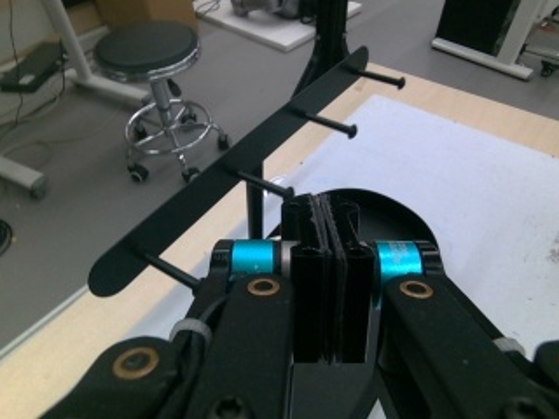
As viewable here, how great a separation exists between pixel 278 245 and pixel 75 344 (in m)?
0.342

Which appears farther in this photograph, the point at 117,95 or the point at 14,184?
the point at 117,95

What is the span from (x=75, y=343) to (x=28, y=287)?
969 millimetres

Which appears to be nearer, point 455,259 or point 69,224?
point 455,259

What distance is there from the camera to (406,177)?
0.463 m

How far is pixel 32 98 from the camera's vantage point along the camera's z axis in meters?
1.785

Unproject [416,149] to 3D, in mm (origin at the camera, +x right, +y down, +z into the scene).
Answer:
(180, -79, 496)

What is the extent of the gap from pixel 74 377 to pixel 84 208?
44.33 inches

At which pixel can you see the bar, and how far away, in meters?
(198, 205), 0.197 meters

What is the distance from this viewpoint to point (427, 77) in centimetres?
183.8

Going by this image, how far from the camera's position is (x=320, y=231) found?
9.2cm

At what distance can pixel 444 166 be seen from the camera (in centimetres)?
47.4

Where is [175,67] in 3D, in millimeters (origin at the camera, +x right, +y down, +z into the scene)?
(-296, -406, 1077)

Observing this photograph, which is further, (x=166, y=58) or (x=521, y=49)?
(x=521, y=49)

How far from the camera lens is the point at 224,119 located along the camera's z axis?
1.634m

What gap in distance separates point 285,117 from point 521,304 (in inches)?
11.33

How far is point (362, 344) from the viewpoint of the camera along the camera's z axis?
3.33 inches

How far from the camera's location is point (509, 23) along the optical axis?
1751mm
